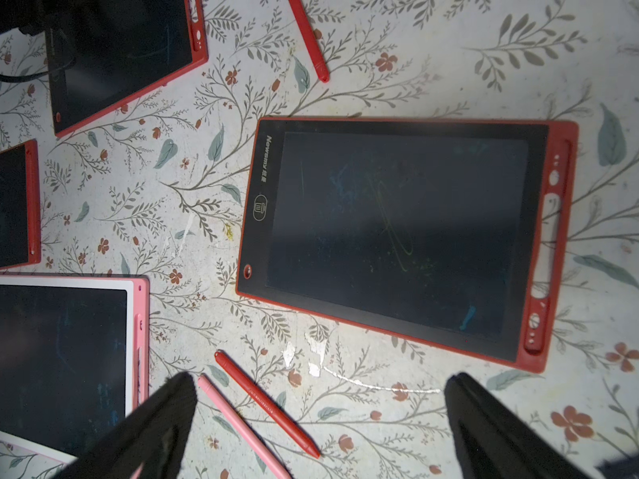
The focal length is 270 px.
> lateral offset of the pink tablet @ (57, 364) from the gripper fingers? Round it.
30 cm left
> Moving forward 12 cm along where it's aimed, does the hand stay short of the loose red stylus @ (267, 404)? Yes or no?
No
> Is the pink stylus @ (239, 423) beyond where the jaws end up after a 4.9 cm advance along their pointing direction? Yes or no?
Yes
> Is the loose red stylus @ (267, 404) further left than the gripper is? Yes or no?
Yes
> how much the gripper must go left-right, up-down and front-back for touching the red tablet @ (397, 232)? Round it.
5 cm right, 0 cm up and 11 cm forward
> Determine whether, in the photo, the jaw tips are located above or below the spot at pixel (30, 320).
Below
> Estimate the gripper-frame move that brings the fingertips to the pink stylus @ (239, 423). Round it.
7 cm left, 15 cm down and 7 cm forward
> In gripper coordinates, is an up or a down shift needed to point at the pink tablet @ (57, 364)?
Down
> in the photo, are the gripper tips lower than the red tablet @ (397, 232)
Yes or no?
Yes
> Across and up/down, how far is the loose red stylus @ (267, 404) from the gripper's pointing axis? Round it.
5 cm left and 12 cm down
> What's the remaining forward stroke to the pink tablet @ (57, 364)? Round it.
14 cm
